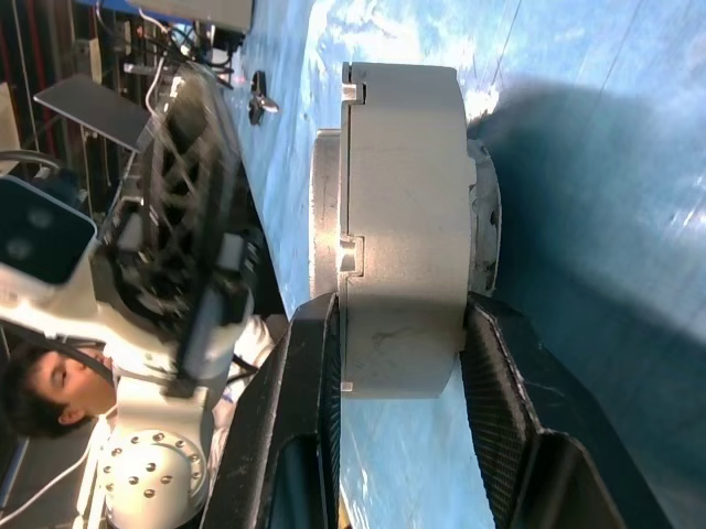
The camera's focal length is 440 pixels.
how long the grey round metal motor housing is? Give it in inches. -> 3.0 inches or so.
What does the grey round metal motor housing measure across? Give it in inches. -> Just about 1.7 inches.
